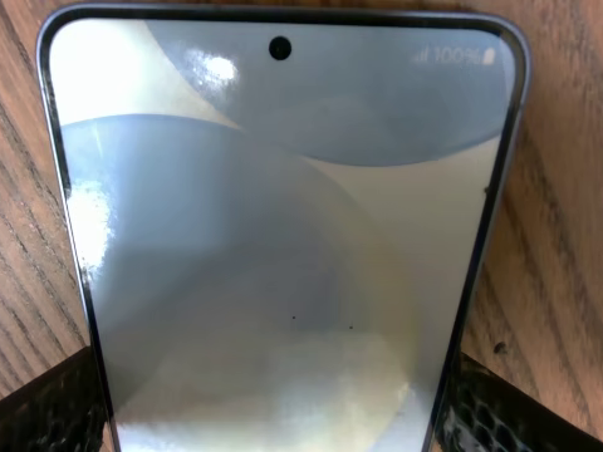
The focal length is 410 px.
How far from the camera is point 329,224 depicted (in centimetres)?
7.2

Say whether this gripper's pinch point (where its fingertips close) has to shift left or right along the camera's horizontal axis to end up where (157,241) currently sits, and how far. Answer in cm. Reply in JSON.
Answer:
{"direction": "left", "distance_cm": 2.0}

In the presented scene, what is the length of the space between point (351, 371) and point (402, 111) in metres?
0.052

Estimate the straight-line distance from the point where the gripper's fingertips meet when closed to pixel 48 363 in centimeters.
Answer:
5.5

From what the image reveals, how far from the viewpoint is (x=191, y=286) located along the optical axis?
0.250 feet

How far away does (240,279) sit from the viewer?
76 mm

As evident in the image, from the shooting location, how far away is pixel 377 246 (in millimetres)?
74

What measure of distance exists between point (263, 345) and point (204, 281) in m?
0.018

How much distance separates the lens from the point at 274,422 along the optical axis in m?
0.090

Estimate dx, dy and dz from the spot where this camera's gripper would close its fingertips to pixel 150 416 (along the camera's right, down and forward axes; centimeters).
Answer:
(-2.8, 0.9, -0.6)

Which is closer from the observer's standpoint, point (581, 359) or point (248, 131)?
point (248, 131)

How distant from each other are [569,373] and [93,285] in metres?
0.111

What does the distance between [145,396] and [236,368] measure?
2.2 cm

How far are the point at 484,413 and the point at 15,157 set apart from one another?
10.1 cm

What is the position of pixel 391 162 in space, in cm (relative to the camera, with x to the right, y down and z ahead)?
(1.5, -1.0, 6.8)

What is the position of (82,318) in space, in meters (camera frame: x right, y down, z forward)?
(-0.050, 0.021, 0.090)

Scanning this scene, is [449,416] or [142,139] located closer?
[142,139]

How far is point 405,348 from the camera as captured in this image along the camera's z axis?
8.2 centimetres

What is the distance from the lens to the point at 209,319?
79mm

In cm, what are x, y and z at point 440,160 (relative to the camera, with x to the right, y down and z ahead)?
(2.2, -1.1, 6.8)

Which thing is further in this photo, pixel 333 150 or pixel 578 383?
pixel 578 383

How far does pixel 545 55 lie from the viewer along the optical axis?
0.239ft

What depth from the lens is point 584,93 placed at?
76 millimetres
